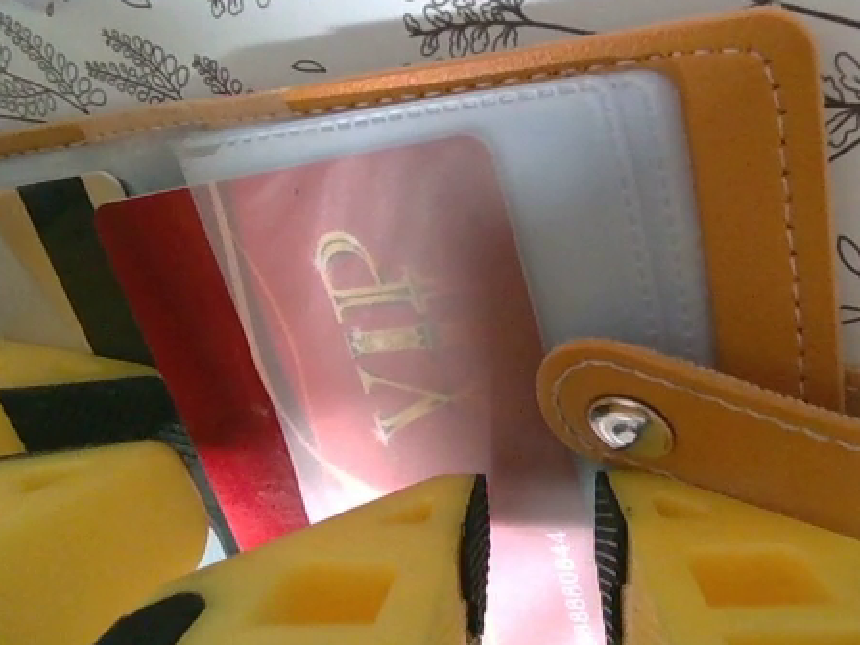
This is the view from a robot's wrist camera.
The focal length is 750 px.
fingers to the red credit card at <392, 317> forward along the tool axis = 0.007 m
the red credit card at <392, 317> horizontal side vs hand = Left
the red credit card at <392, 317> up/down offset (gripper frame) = 0.023 m up
